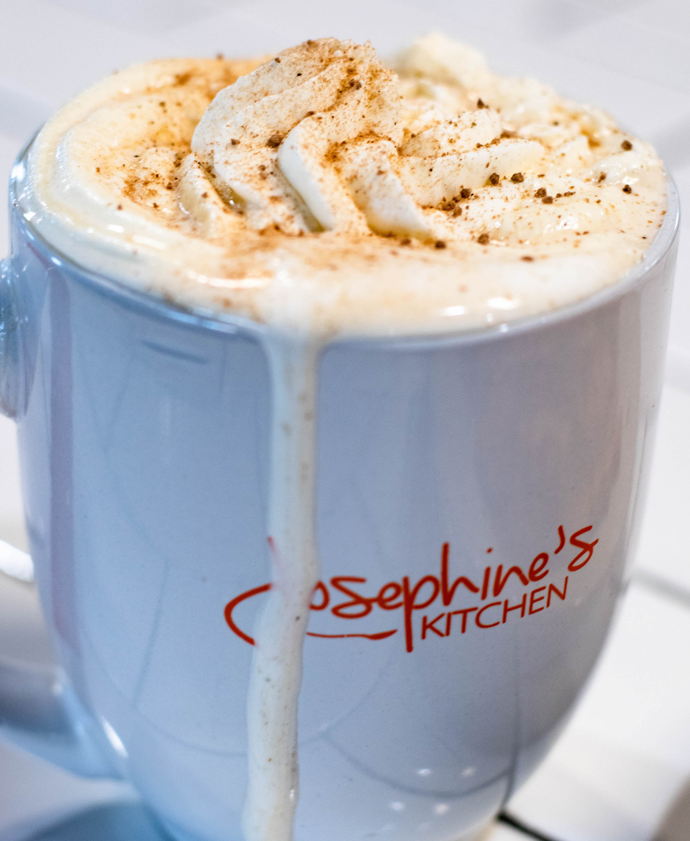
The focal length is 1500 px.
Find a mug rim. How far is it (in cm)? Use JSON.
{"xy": [371, 341], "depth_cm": 19.4}
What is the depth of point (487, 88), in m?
0.273
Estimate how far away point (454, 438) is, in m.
0.202
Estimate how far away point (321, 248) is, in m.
0.207
